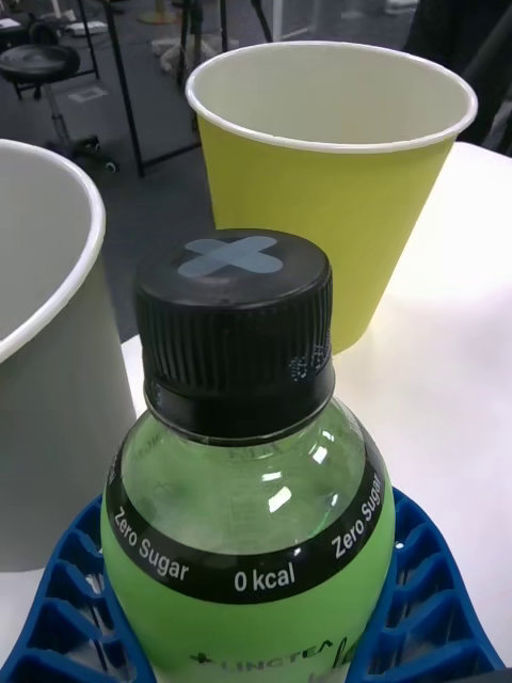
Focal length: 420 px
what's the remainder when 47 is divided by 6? The remainder is 5.
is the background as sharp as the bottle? no, it's a bit softer and darker
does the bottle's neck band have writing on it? Yes, there's white text printed on the band.
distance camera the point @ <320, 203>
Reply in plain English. That's 273 millimeters.
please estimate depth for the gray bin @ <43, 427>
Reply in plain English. 190 millimeters, roughly.
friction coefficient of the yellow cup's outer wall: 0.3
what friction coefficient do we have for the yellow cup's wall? 0.3
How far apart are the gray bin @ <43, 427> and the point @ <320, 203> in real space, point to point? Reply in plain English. I'd say 208 millimeters.
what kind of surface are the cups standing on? a white tabletop
